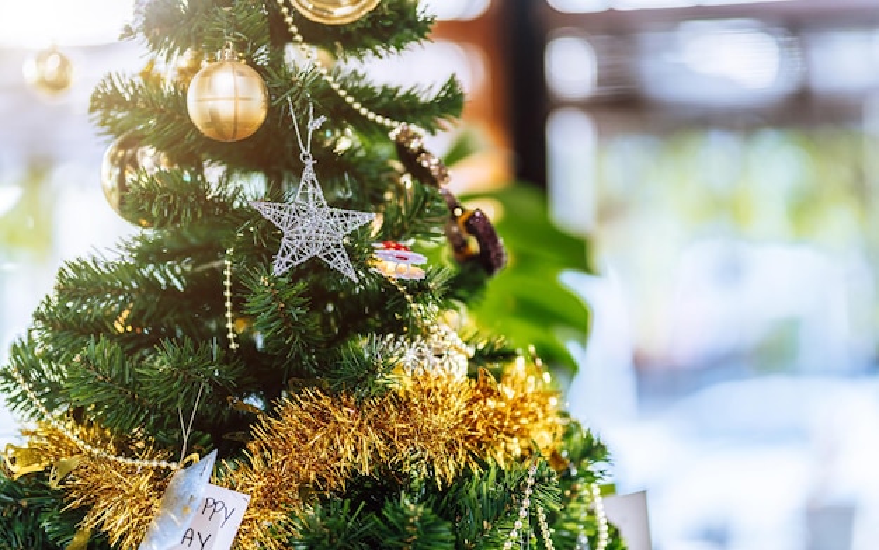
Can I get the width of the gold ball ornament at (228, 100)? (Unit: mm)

59 millimetres

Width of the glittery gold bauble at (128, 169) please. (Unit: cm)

6.1 centimetres

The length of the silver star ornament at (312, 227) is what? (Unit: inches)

3.7 inches

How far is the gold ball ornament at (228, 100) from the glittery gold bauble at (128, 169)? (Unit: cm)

15.1 centimetres

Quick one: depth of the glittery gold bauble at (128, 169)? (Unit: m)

1.178 metres

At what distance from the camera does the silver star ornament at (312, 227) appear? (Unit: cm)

107.7 centimetres

